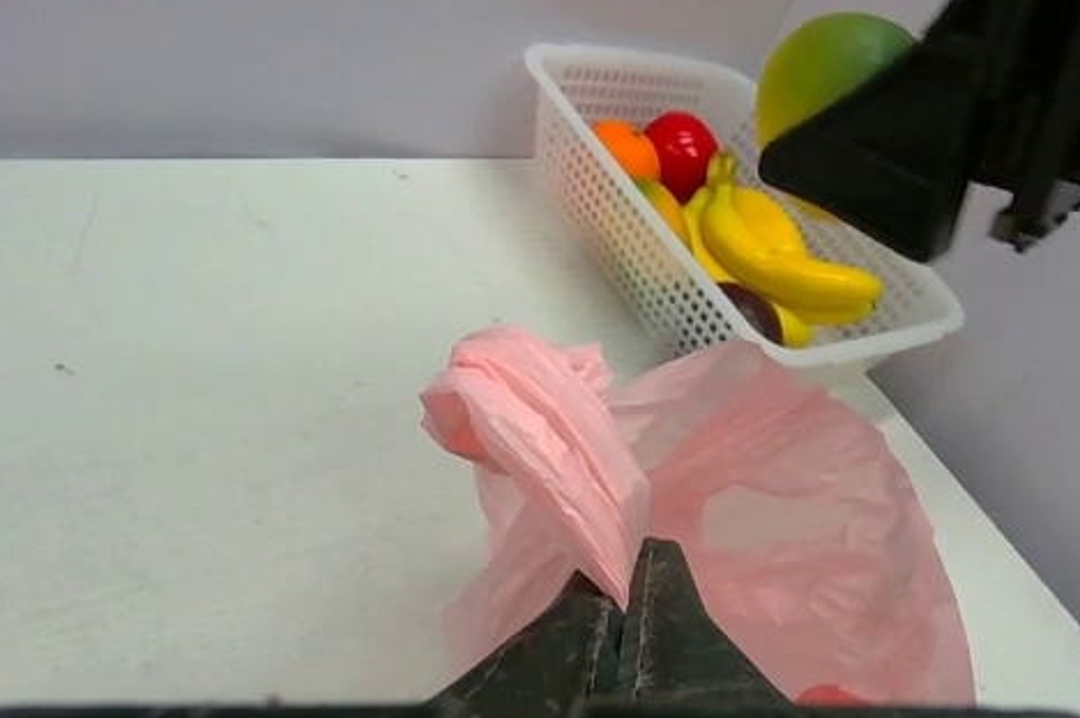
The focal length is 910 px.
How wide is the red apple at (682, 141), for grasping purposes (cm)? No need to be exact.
It measures about 7 centimetres.

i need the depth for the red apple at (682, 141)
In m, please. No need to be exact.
I'd estimate 0.77 metres.

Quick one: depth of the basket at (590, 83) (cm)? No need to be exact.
Estimated at 75 centimetres.

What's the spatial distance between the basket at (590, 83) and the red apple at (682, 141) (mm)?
Looks like 89 millimetres.

